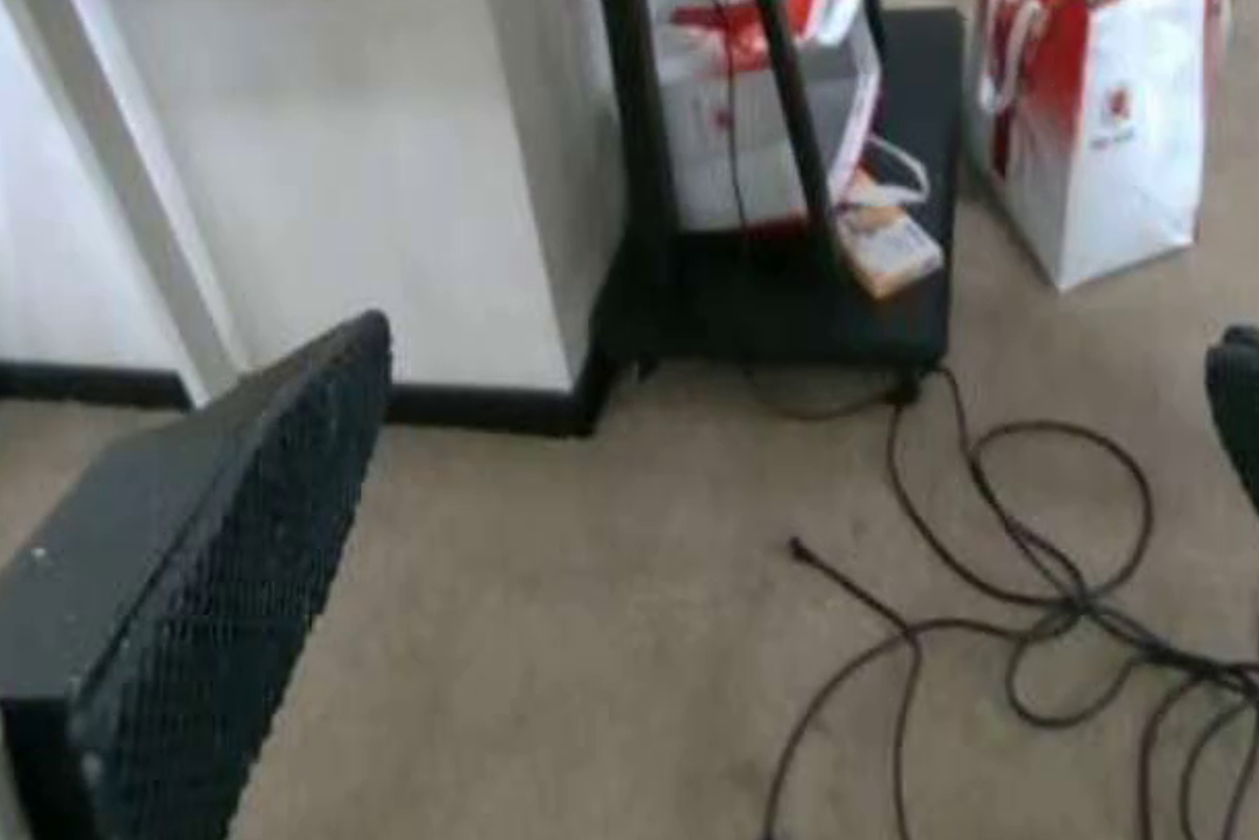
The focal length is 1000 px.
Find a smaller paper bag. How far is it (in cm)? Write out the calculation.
Location: (1111, 73)
Edge pixels: (969, 75), (1210, 92)
Size in pixels = √((1210 - 969)² + (92 - 75)²) = 242 px
Physical size ≈ 28.7 cm
Depth = focal length × physical size / size in pixels = 1000 × 28.7 / 242 = 118.6 cm
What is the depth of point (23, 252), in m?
1.240
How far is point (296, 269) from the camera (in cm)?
116.2
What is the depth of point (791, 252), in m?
1.224
